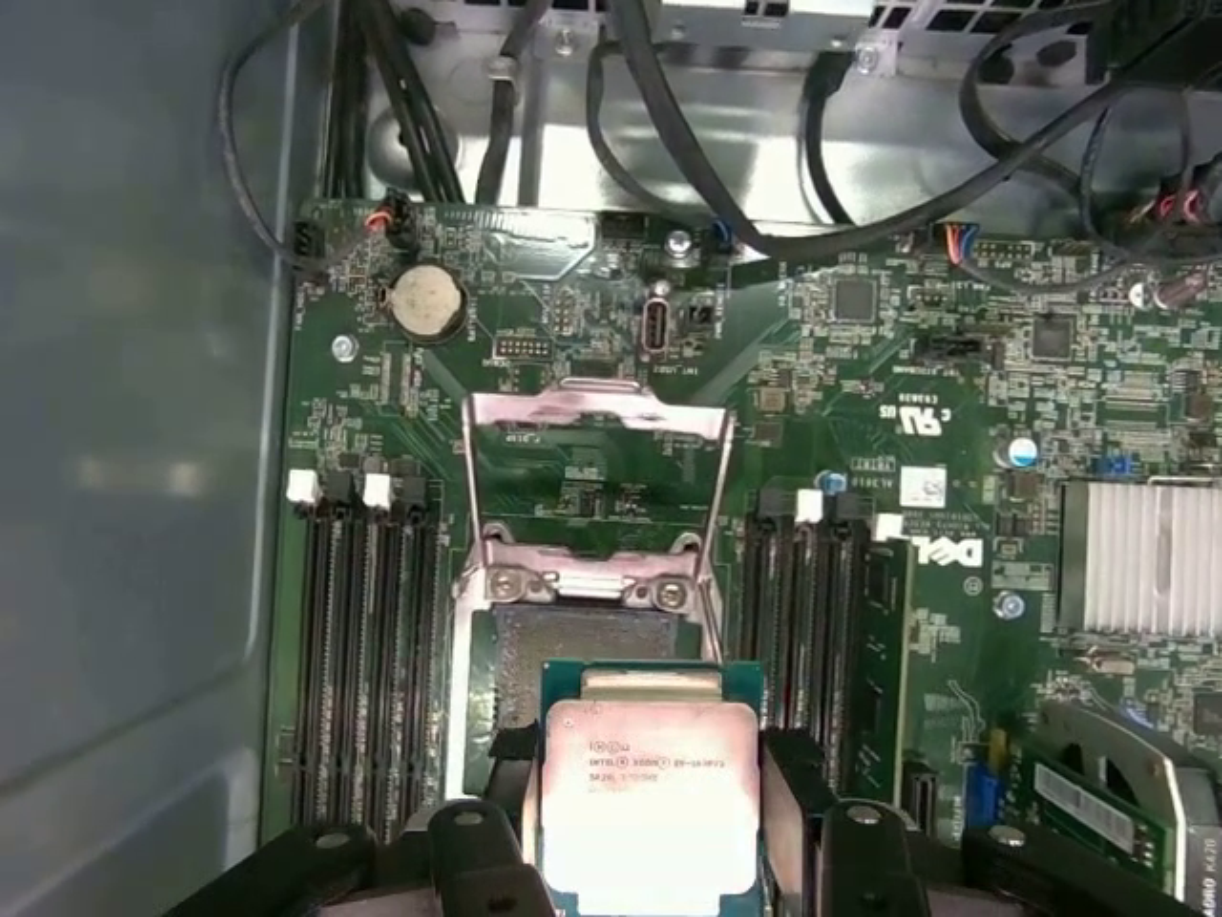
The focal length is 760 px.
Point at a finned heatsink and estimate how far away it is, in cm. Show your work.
Pixel: (1144, 554)
Edge pixels: (1140, 632), (1145, 484)
Apparent span = √((1145 - 1140)² + (632 - 484)²) = 148 px
Actual span ≈ 4.2 cm
Depth = focal length · actual span / apparent span = 760 · 4.2 / 148 = 21.6 cm
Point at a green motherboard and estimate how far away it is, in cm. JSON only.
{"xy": [575, 251], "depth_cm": 22.1}
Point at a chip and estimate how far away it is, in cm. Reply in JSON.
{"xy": [648, 791], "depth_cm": 14.4}
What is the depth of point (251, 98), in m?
0.194
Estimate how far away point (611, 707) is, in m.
0.147
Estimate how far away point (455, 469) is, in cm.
21.9
